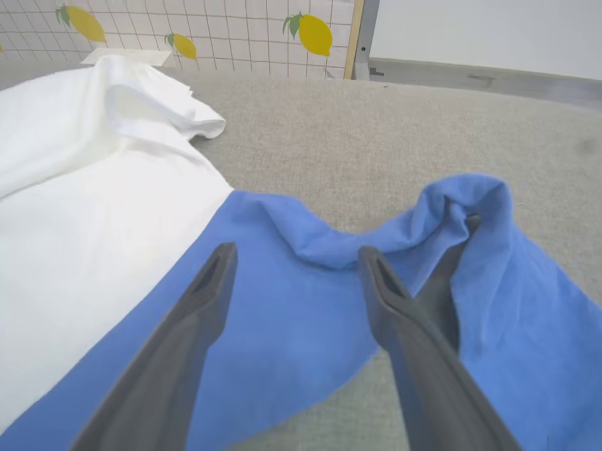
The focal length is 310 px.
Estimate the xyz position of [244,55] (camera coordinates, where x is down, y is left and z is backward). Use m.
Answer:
(-0.434, 0.143, -0.779)

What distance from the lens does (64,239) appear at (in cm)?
17.6

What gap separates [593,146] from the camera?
0.287 meters

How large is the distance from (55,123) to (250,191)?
0.143 metres

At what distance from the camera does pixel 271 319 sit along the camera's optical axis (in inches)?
6.56

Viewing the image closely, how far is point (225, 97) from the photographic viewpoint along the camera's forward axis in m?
0.297

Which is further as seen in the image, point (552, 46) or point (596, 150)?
point (552, 46)

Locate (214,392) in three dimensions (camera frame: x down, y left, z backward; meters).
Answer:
(0.080, 0.041, -0.146)

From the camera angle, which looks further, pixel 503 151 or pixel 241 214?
pixel 503 151

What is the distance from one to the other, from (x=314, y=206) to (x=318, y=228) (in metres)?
0.028

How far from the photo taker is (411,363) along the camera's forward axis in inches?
2.76

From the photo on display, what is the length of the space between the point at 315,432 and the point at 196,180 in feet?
0.534

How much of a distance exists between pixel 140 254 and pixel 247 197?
0.074m

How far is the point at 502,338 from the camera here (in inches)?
6.63

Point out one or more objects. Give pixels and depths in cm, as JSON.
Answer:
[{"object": "ridged sleeve", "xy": [467, 207], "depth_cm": 17.1}]

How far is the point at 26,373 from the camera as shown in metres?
0.143

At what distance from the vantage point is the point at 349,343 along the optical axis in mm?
162

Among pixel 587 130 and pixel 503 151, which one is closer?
pixel 503 151
